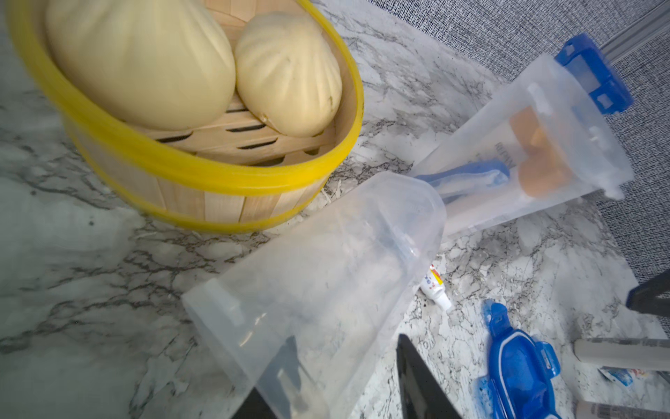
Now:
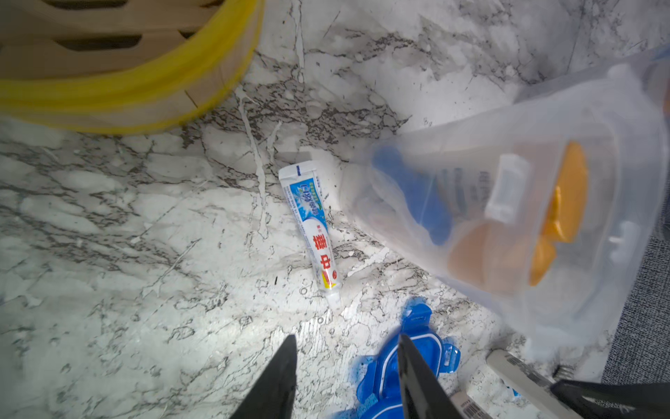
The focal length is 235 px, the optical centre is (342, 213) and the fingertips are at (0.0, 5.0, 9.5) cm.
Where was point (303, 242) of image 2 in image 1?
[386, 267]
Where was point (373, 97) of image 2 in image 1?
[387, 154]
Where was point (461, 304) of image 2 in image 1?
[521, 299]
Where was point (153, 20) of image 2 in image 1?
[290, 147]
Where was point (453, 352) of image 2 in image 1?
[547, 348]
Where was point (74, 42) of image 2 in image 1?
[251, 165]
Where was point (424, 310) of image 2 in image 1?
[500, 309]
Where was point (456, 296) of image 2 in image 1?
[513, 291]
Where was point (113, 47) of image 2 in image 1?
[271, 164]
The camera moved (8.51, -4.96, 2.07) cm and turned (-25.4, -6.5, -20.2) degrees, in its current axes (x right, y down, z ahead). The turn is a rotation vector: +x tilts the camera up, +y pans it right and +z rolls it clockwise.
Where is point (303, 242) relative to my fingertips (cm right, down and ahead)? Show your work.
Match in image 1: (386, 267)
Lens distortion: small
Without the rotation = (386, 267) rotated by (25.4, 6.5, 20.2) degrees = (410, 180)
Parallax in x = 410 - 303 = 107 px
Pixels from centre = 410 - 342 = 68 px
Depth = (focal length × move right - pixels from centre × move ahead) / parallax = (235 × 8.51 - 68 × 2.07) / 107 = (1999.85 - 140.76) / 107 = 1859.09 / 107 = 17.4 cm
Right of the camera = (x - centre x) × depth / focal length = (303 - 342) × 17.4 / 235 = -2.9 cm
Down from the camera = (y - centre y) × depth / focal length = (242 - 213) × 17.4 / 235 = 2.1 cm
From the fingertips = (right, down, depth) - fingertips = (-2.9, 2.1, 17.4) - (0.0, 5.0, 9.5) = (-2.9, -2.9, 7.9) cm
Between the fingers? no
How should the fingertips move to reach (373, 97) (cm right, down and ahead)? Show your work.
Match in image 1: (387, 154)
Lens distortion: small
Without the rotation = (387, 154) rotated by (25.4, 6.5, 20.2) degrees = (474, 50)
Parallax in x = 474 - 373 = 101 px
Pixels from centre = 474 - 342 = 132 px
Depth = (focal length × move right - pixels from centre × move ahead) / parallax = (235 × 8.51 - 132 × 2.07) / 101 = (1999.85 - 273.24) / 101 = 1726.61 / 101 = 17.1 cm
Right of the camera ≈ 2.3 cm
Down from the camera ≈ -7.9 cm
From the fingertips = (right, down, depth) - fingertips = (2.3, -7.9, 17.1) - (0.0, 5.0, 9.5) = (2.3, -12.9, 7.6) cm
Between the fingers? no
